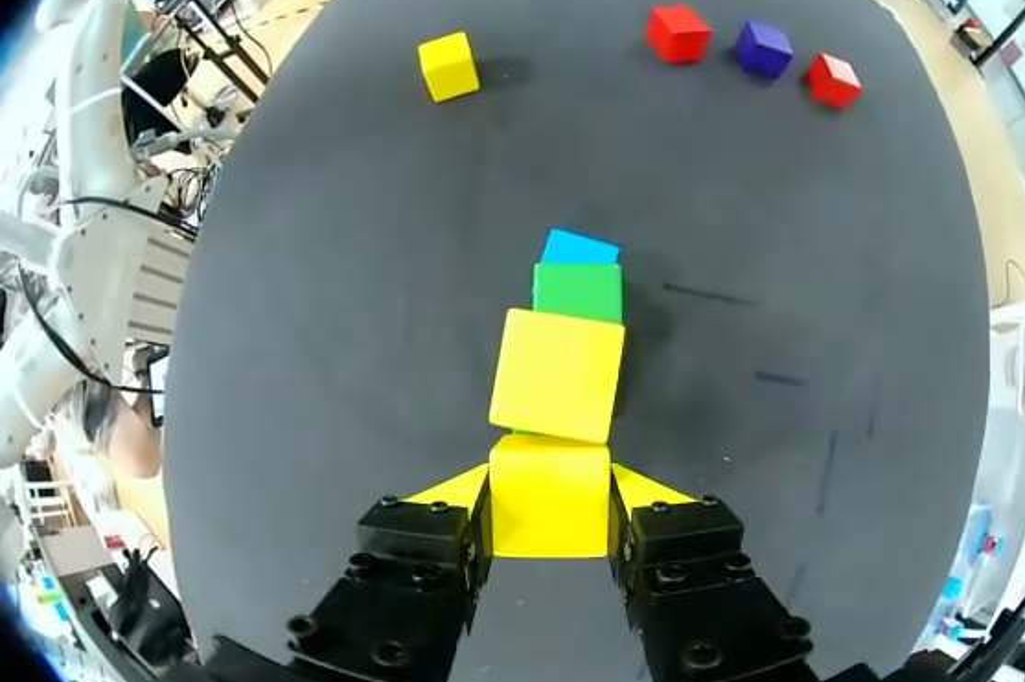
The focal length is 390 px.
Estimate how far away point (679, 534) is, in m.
0.063
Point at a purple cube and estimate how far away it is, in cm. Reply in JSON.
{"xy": [762, 46], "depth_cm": 18.6}
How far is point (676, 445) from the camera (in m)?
0.179
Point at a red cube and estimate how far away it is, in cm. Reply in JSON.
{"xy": [681, 34], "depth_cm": 18.6}
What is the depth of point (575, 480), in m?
0.089
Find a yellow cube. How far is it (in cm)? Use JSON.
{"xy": [558, 361], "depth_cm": 9.6}
